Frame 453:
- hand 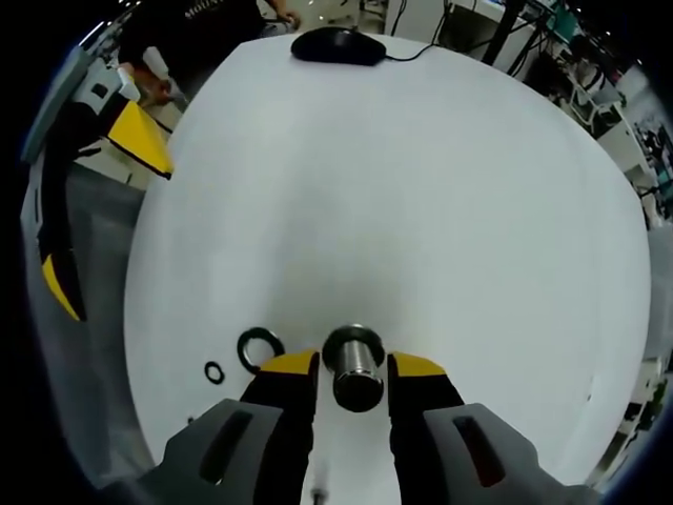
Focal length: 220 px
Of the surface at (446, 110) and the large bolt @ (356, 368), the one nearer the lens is the large bolt @ (356, 368).
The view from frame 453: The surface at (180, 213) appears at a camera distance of 15 cm.
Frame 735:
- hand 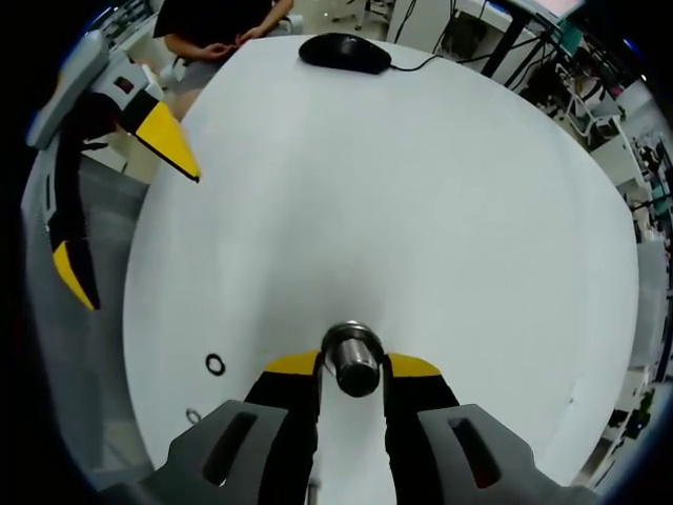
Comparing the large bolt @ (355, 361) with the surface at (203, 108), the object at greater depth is the surface at (203, 108).
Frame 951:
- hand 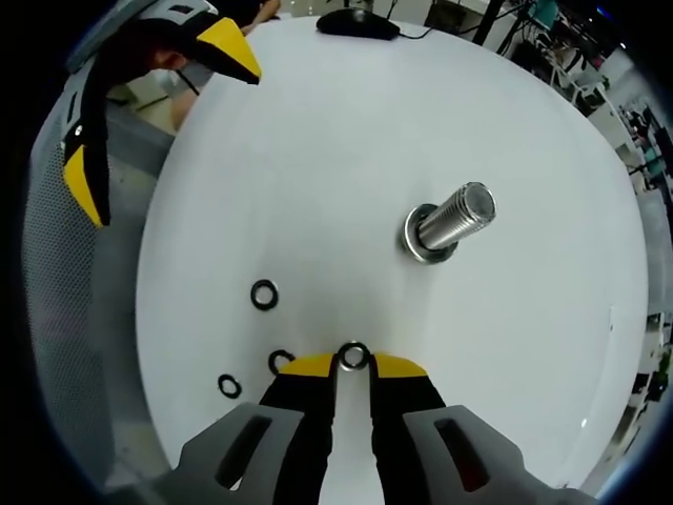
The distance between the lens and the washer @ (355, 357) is 13 cm.
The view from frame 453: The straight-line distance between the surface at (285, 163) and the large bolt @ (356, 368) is 15 cm.
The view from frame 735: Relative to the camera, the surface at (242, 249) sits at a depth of 16 cm.
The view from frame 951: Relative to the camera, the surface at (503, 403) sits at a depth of 12 cm.
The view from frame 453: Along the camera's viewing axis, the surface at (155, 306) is 14 cm out.
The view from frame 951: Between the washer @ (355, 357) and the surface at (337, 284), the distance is 5 cm.
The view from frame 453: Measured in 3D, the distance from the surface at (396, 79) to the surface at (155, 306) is 32 cm.
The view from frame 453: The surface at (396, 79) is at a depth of 17 cm.
